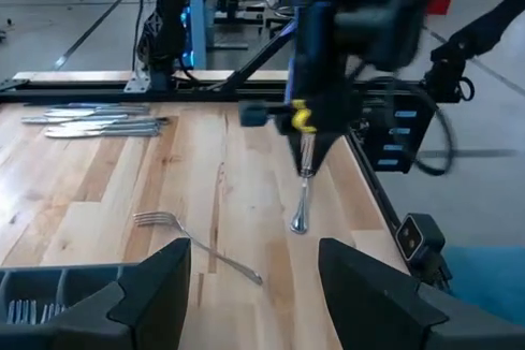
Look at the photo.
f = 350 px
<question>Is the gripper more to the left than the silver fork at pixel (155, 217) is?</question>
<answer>No</answer>
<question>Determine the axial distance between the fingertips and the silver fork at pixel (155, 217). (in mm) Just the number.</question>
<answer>349</answer>
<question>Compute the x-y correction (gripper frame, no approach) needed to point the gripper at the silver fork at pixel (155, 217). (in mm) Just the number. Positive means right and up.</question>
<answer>(-107, -141)</answer>
